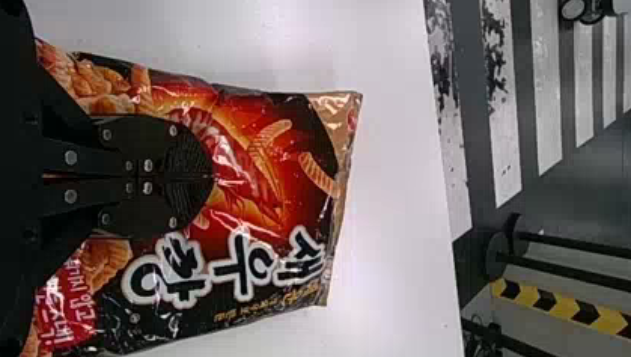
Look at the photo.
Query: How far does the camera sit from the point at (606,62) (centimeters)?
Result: 351.7 cm
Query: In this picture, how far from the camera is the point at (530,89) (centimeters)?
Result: 235.5 cm
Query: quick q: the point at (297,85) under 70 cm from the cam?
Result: Yes
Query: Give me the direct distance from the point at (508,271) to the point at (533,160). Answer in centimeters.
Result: 90.5 cm
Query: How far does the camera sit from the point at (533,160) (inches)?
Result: 97.4 in
